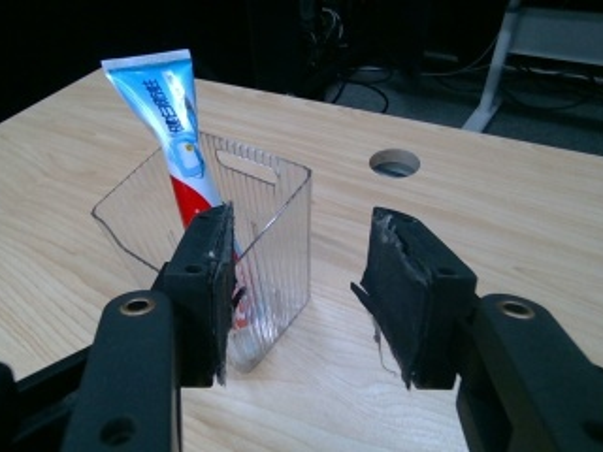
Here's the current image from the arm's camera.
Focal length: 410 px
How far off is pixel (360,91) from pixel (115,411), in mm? It's about 1852mm.
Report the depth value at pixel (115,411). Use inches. 1.9in or so.
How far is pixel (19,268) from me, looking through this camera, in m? The depth is 0.356m.
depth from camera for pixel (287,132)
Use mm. It's about 478mm away.
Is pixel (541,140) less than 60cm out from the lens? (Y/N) N
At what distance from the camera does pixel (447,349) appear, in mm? Approximately 79mm.
